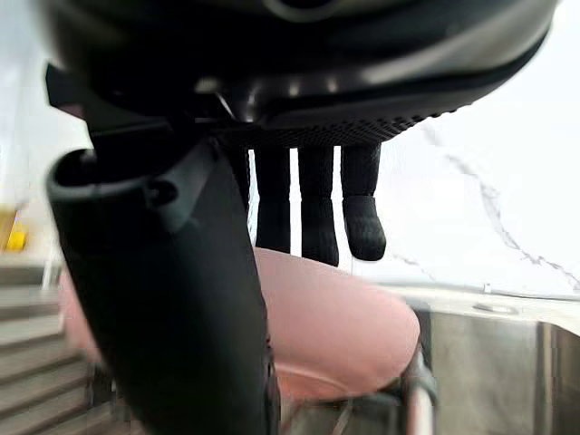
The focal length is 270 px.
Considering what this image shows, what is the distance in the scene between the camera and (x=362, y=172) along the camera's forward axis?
0.403 ft

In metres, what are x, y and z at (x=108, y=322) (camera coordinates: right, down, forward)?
(-0.032, 0.017, 0.047)

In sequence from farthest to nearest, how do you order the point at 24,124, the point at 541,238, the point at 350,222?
the point at 24,124 → the point at 541,238 → the point at 350,222

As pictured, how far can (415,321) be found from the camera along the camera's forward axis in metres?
0.112

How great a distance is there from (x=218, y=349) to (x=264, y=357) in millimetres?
18

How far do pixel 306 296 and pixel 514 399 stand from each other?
17.8 cm

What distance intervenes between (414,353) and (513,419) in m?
0.127

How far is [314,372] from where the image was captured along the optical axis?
3.81 inches

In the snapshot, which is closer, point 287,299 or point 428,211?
point 287,299

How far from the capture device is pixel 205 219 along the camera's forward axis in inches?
1.93

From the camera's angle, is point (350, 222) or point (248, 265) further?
point (350, 222)

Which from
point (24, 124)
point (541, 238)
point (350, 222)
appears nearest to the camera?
point (350, 222)

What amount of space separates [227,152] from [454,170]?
357 mm

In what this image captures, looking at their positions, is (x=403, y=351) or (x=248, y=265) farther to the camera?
(x=403, y=351)

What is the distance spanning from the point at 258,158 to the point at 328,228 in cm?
4.8

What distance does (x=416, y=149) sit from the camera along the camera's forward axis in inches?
14.86

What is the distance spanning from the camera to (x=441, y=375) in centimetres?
18.5

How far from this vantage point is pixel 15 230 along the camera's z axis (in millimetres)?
763

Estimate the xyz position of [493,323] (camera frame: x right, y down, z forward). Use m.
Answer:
(0.136, 0.070, 0.187)

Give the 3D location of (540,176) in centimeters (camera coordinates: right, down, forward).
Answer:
(28.7, -5.3, 31.8)

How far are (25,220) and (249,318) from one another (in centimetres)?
102.2

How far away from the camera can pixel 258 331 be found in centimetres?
6.6

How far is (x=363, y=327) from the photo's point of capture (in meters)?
0.096
